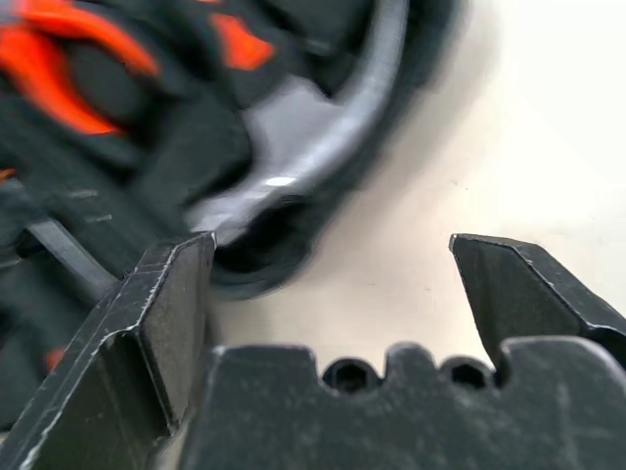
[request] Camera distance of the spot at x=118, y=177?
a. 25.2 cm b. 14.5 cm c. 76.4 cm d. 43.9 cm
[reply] b
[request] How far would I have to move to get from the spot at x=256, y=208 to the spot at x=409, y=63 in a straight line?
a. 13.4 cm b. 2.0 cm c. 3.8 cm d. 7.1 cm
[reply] d
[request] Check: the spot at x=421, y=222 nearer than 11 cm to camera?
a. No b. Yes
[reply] a
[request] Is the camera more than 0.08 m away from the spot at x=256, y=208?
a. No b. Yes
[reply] b
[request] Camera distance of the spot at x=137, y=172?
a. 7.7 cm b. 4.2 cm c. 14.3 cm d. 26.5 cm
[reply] c
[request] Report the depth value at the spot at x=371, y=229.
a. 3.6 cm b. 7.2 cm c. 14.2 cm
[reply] c
